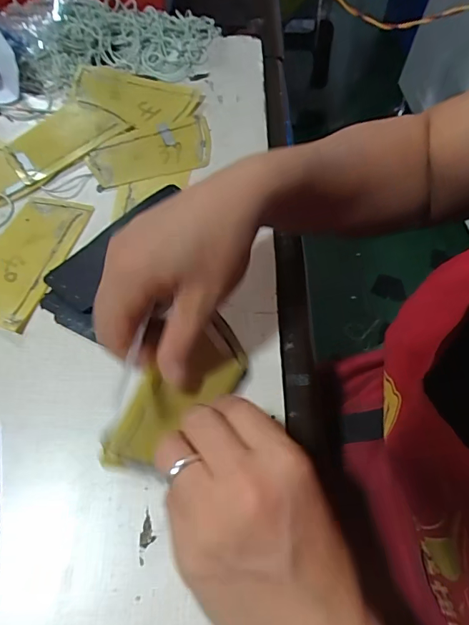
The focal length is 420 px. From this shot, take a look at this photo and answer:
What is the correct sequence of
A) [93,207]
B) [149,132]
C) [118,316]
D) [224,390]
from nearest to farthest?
[118,316] < [224,390] < [93,207] < [149,132]

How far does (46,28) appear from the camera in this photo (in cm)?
42.6

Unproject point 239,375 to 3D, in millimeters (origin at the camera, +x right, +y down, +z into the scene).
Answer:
(4, 44, 292)

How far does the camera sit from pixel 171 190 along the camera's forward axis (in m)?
0.372

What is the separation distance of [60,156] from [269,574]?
373mm

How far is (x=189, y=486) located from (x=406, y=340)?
142 mm

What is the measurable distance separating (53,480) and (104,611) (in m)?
0.078

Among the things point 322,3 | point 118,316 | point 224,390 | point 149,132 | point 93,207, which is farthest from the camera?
point 322,3

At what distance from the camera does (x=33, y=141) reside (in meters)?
0.385

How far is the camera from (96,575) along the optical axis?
9.34 inches

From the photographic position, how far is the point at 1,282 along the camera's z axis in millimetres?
323

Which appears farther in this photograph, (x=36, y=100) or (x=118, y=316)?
(x=36, y=100)

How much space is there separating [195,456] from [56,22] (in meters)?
0.456

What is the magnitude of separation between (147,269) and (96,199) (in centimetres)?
18.1

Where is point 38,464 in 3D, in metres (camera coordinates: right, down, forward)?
(-0.124, 0.096, 0.265)

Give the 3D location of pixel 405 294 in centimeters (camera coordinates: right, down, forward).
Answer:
(48.4, -5.2, 118.5)

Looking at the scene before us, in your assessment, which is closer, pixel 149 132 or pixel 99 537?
pixel 99 537

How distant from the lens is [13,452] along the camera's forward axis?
26.6cm

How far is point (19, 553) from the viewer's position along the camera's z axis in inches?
9.50

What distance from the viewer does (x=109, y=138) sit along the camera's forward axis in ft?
1.292

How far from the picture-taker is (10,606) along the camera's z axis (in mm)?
229

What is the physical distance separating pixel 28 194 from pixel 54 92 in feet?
0.445

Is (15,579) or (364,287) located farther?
(364,287)
